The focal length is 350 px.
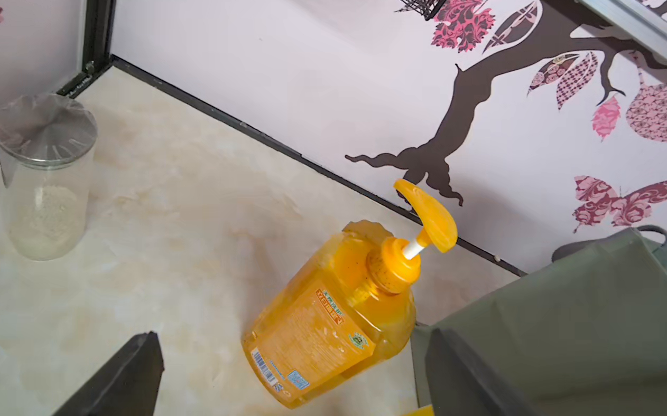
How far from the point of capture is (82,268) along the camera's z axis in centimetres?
34.8

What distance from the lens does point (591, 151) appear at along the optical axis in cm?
64.5

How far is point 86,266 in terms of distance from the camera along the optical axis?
1.155ft

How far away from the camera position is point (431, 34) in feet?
1.653

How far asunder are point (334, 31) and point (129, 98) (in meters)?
0.322

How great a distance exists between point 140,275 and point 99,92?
27.1 centimetres

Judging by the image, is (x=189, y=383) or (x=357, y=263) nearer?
(x=357, y=263)

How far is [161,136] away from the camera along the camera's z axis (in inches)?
18.94

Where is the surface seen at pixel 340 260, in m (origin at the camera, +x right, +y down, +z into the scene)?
(0.004, 0.036, 0.289)

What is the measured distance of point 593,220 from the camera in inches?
29.92

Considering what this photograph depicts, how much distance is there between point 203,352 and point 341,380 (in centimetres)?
14.9

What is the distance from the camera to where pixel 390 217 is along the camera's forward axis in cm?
66.6

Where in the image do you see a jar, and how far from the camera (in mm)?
(46, 179), 248 mm

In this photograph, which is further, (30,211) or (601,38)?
(601,38)

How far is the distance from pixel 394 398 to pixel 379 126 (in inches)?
14.72

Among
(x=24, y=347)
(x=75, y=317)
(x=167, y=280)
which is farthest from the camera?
(x=167, y=280)

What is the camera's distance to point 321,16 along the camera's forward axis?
0.483m

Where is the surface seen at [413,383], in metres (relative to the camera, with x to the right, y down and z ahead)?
(0.098, 0.207, 0.508)
